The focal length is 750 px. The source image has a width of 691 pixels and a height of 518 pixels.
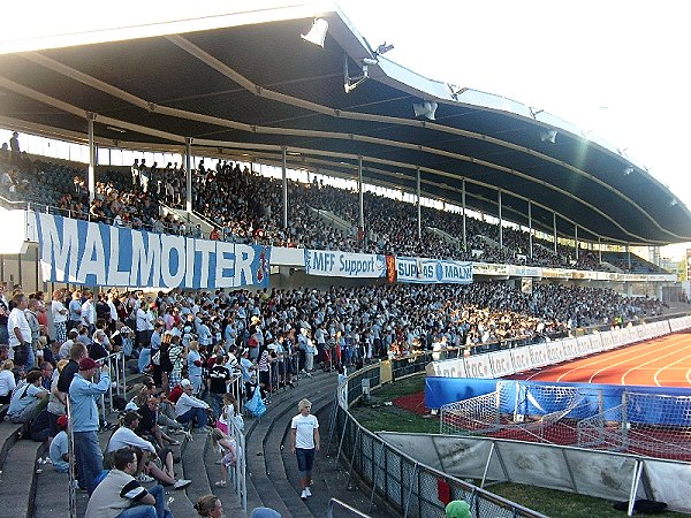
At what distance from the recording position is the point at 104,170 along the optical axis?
103 ft

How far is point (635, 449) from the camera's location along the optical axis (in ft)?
45.7

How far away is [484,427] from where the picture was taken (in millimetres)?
15719

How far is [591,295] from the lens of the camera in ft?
206

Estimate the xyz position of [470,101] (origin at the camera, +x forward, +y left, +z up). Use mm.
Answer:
(26312, -4357, 5481)

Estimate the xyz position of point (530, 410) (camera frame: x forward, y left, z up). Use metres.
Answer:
(16.23, -3.98, -3.26)

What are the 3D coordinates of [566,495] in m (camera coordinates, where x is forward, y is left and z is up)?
(11.12, -3.25, -3.49)

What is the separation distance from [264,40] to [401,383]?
11.4 m

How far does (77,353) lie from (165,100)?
16709 mm

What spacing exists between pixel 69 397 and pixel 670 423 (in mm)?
12051

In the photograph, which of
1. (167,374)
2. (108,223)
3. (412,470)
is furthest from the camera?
(108,223)

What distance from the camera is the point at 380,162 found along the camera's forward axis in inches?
1620

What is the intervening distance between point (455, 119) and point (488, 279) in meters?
25.3

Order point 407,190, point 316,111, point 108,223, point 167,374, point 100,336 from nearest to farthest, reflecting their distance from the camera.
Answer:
1. point 100,336
2. point 167,374
3. point 108,223
4. point 316,111
5. point 407,190

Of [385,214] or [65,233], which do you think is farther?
[385,214]

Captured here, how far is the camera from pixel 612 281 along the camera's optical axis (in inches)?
3056

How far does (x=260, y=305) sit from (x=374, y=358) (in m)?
6.70

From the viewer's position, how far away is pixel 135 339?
15.8 m

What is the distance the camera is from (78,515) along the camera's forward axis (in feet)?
24.2

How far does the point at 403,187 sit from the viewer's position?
167 feet

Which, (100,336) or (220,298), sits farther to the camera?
(220,298)

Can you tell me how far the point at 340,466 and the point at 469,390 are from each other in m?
5.50

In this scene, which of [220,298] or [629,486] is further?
[220,298]
